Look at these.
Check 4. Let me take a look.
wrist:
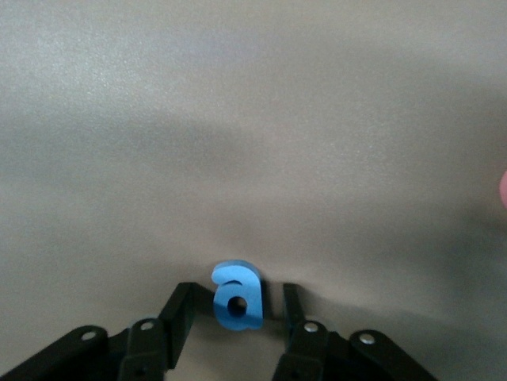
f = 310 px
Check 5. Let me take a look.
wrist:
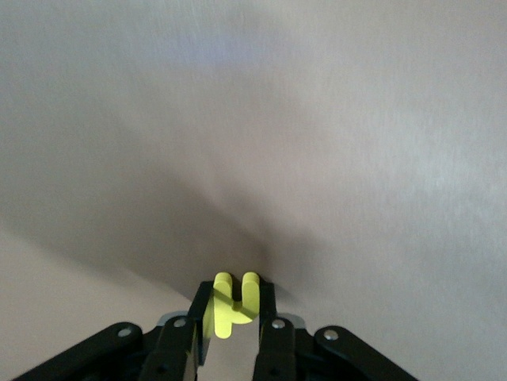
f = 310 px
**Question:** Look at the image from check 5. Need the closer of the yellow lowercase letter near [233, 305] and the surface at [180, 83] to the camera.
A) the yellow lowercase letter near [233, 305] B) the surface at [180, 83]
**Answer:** B

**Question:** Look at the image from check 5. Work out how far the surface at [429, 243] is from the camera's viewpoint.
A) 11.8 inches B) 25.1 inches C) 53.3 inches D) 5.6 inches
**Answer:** D

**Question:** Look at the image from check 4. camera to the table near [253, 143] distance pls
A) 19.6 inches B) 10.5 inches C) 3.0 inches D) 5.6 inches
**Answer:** D

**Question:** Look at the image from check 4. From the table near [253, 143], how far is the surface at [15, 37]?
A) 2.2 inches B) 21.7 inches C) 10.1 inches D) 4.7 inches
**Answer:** D

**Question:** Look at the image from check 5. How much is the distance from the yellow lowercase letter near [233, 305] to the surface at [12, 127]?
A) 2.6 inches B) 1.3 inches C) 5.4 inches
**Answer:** C

